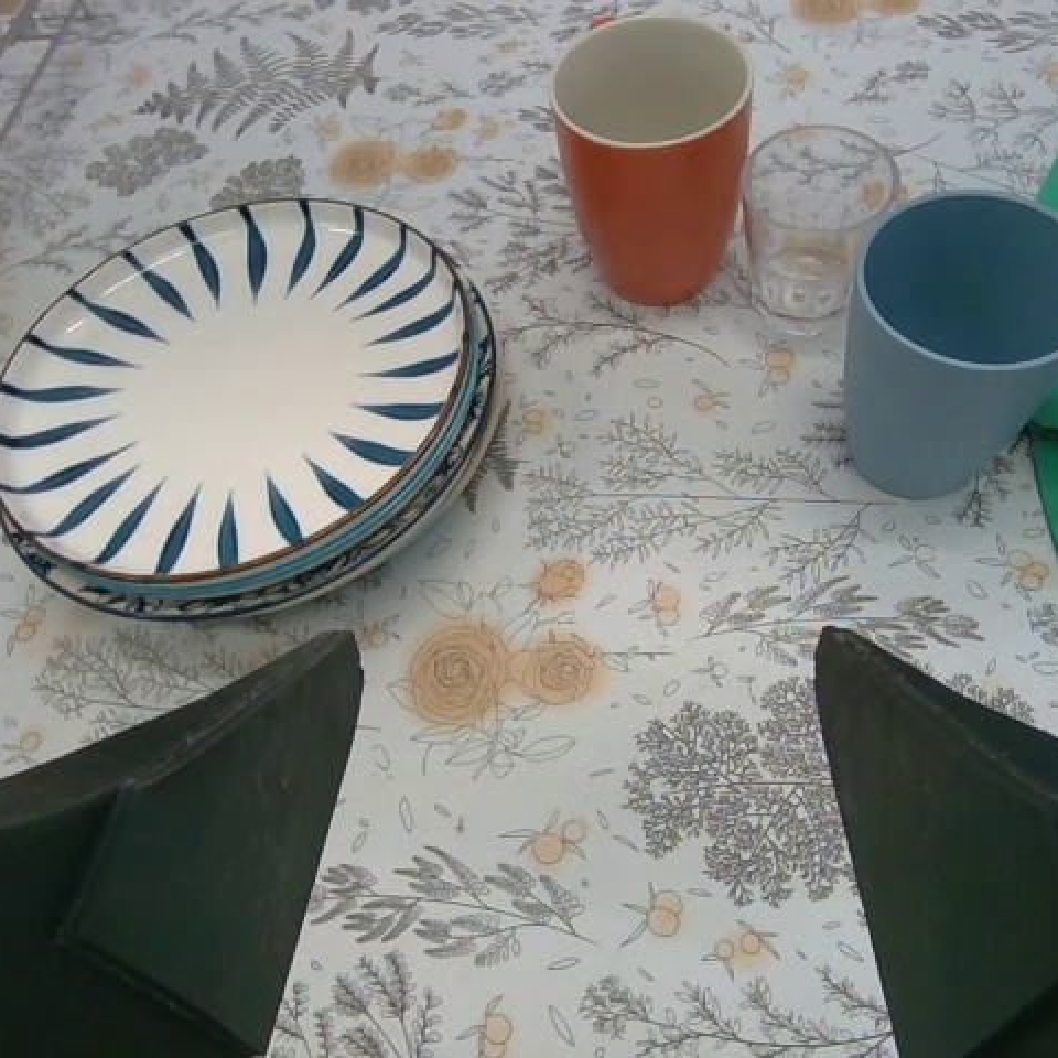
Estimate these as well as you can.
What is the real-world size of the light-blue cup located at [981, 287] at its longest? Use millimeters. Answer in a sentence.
Based on the photo, the length of the light-blue cup located at [981, 287] is estimated at 113 millimeters.
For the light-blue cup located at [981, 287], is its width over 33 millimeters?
yep
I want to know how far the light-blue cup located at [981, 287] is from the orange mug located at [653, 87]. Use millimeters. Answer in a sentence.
As the crow flies, the light-blue cup located at [981, 287] to the orange mug located at [653, 87] is 168 millimeters.
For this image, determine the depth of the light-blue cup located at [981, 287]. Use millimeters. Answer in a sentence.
The depth of the light-blue cup located at [981, 287] is 317 millimeters.
